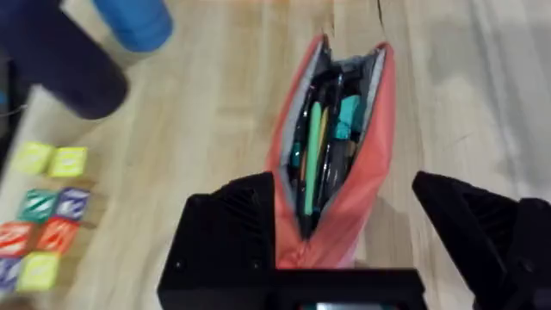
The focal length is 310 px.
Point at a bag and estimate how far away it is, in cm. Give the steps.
Position in the image: (370, 129)
Edge pixels: (270, 147), (389, 162)
Span in the image = sqrt((389 - 270)^2 + (162 - 147)^2) = 120 px
Real span ≈ 9.5 cm
Distance from the camera = focal length * real span / span in the image = 310 * 9.5 / 120 = 24.5 cm
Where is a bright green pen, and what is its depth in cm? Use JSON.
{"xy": [311, 164], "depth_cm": 28.9}
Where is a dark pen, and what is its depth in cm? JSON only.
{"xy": [336, 102], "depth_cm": 31.3}
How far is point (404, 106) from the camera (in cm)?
35.3
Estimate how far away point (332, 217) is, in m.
0.225
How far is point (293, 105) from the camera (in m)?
0.258
